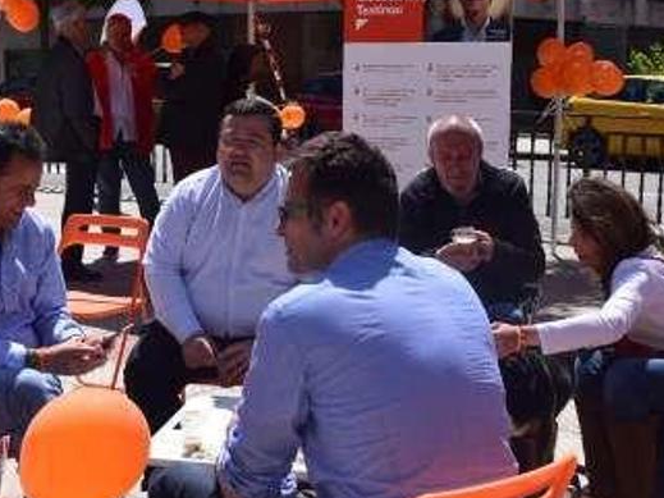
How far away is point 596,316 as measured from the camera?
3.83 meters

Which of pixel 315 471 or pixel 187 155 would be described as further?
pixel 187 155

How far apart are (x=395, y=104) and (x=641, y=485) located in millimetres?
4302

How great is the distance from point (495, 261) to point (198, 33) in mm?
5107

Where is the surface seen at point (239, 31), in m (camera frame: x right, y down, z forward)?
(-2.54, -5.99, 34.94)

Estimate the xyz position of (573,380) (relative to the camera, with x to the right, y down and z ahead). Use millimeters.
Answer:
(802, 438, 4279)

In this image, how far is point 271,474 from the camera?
8.50 feet

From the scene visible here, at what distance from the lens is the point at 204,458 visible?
297 cm

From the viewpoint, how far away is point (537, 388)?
4160mm

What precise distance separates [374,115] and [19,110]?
2.61m

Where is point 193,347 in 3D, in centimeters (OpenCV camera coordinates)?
(-45, 32, 411)

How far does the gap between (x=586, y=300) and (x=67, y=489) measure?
21.1 ft

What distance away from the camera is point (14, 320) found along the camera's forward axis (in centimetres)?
379

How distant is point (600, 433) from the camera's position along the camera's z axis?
408 cm

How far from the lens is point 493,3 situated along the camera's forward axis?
756 cm

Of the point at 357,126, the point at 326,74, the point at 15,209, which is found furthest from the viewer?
the point at 326,74

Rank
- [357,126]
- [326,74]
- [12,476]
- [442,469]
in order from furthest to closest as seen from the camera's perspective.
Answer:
[326,74]
[357,126]
[12,476]
[442,469]

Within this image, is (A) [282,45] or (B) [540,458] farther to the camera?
(A) [282,45]

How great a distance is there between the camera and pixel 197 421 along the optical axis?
327 cm

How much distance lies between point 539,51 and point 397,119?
1917mm

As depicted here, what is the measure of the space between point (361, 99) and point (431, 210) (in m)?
3.32

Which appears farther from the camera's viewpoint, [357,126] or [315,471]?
[357,126]

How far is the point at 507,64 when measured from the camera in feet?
24.5
